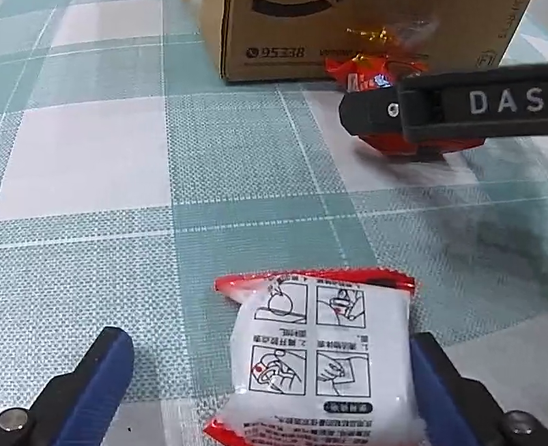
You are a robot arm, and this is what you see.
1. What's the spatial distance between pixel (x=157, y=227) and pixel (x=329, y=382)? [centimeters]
10.5 centimetres
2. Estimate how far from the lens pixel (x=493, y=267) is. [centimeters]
19.0 centimetres
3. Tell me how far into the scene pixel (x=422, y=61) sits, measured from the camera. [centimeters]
28.0 centimetres
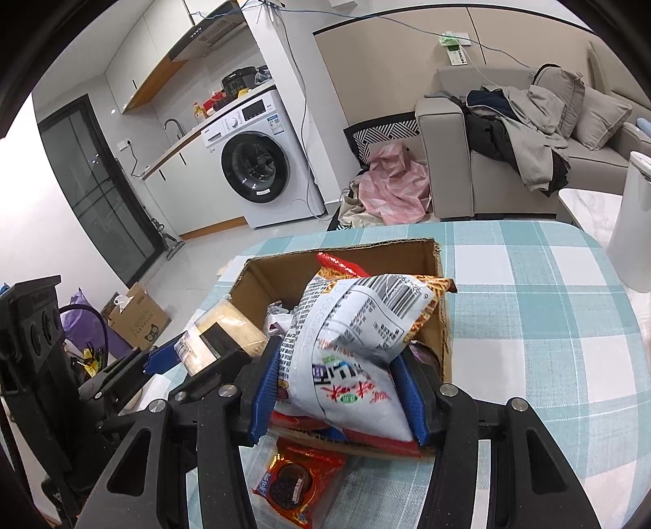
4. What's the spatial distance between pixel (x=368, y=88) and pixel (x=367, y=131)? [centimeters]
37.0 centimetres
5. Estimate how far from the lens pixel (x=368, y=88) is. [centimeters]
147.0 centimetres
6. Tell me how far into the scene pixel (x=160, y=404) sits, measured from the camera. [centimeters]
6.2 centimetres
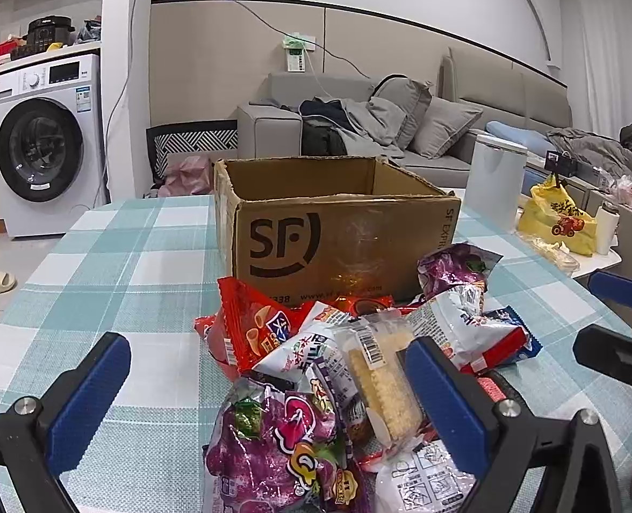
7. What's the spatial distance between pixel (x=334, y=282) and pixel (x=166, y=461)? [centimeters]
19.7 centimetres
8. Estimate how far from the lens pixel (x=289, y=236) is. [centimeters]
25.2 centimetres
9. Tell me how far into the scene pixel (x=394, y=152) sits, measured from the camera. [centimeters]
172.2 centimetres
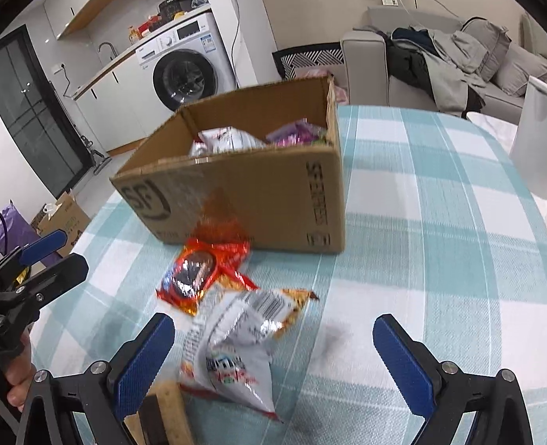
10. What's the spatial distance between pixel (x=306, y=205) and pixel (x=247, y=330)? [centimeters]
9.5 centimetres
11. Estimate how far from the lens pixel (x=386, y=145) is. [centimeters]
32.3 centimetres
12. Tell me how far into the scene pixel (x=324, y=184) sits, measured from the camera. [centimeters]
15.5 centimetres
